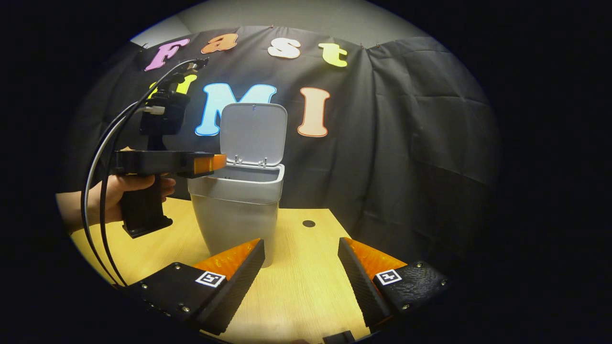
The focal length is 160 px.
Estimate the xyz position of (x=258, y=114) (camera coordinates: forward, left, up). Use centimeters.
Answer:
(38.1, 12.3, 19.4)

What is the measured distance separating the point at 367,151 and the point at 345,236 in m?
0.53

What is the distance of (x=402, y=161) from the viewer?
0.65m

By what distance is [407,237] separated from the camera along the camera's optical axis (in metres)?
0.61

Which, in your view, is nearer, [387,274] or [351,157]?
[387,274]

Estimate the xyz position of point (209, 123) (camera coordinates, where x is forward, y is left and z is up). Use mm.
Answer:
(562, 430, 271)

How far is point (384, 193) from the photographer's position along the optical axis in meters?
0.73

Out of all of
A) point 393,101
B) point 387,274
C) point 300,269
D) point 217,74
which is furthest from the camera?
point 393,101

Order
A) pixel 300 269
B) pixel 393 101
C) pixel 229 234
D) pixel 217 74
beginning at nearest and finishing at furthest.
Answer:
pixel 229 234
pixel 300 269
pixel 217 74
pixel 393 101

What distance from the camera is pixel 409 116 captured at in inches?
22.90

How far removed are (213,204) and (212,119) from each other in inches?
20.84

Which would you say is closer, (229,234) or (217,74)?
(229,234)

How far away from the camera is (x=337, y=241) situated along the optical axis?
0.50 m

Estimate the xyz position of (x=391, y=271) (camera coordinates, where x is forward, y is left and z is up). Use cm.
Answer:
(6.5, -5.6, -6.9)

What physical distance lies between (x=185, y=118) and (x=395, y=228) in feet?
4.12

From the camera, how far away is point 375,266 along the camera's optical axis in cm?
8.1

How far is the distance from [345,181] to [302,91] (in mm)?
587

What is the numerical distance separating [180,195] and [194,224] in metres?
0.29

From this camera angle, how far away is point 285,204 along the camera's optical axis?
76.1 cm

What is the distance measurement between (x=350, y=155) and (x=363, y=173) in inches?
5.84

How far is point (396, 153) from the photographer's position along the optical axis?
66.8 cm

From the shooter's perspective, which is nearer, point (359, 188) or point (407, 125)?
point (407, 125)

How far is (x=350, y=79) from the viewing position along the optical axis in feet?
2.28
